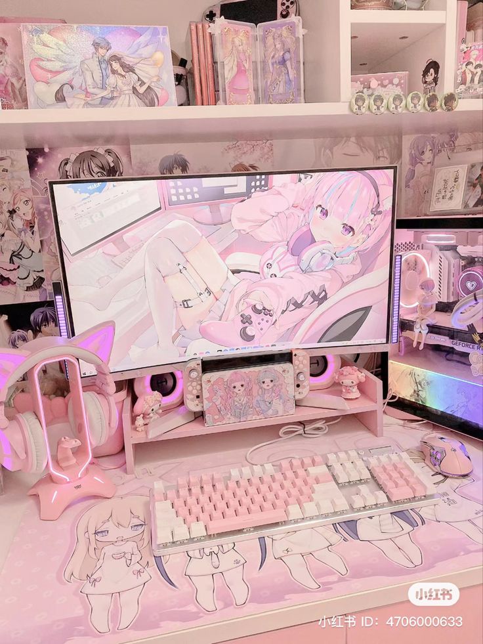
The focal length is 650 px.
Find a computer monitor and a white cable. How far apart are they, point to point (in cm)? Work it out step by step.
Computer monitor: at (228, 261), depth ≈ 110.5 cm
White cable: at (294, 432), depth ≈ 119.1 cm
Difference in the image plane ≈ 32.6 cm
Depth difference = 119.1 - 110.5 = 8.6 cm
Distance = √(difference in the image plane² + depth difference²) = √(32.6² + 8.6²) = 33.7 cm
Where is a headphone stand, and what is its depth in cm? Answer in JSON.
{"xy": [70, 491], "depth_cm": 100.1}
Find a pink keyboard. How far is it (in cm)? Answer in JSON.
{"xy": [283, 497], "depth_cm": 95.5}
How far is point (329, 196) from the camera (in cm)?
111.8
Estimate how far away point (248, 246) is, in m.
1.11
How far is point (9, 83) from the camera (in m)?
1.00
